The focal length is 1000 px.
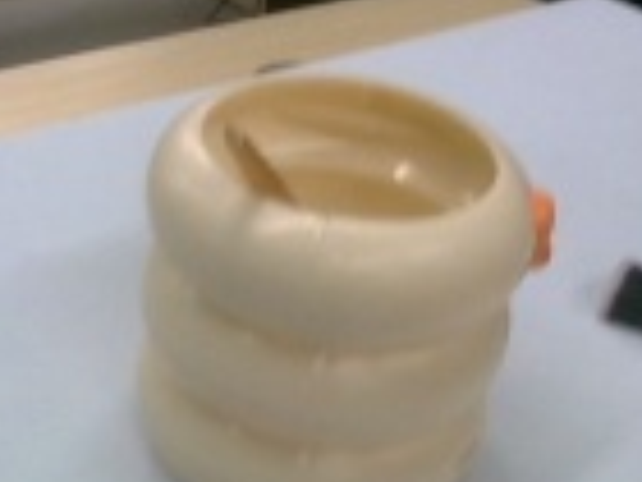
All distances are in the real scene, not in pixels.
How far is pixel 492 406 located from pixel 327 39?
1.129ft

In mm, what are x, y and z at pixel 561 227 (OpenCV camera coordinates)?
(100, -7, 429)

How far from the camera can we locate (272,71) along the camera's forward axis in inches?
22.52

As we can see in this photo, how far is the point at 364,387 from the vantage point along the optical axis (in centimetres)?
24.5

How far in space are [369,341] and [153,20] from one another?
195.5 cm

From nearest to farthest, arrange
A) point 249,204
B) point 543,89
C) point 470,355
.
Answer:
1. point 249,204
2. point 470,355
3. point 543,89

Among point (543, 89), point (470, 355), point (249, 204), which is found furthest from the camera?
point (543, 89)

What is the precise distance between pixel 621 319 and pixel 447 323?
158 millimetres

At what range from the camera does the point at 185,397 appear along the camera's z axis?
267mm

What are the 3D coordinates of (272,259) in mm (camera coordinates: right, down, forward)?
(-11, 4, 228)

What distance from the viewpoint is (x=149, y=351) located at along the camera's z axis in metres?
0.283

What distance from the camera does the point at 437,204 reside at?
29.6 centimetres

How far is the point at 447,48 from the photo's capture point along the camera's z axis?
22.61 inches

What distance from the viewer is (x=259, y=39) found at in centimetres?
60.7

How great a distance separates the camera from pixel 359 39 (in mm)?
626

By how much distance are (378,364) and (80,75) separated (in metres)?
0.344

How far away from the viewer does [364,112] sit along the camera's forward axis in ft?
0.976

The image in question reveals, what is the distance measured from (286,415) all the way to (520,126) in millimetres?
293

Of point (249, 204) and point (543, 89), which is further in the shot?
point (543, 89)

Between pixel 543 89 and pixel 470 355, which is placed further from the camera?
pixel 543 89

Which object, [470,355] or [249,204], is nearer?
[249,204]

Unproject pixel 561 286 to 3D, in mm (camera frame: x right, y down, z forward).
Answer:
(91, 17, 393)

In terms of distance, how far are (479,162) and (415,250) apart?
0.054 metres
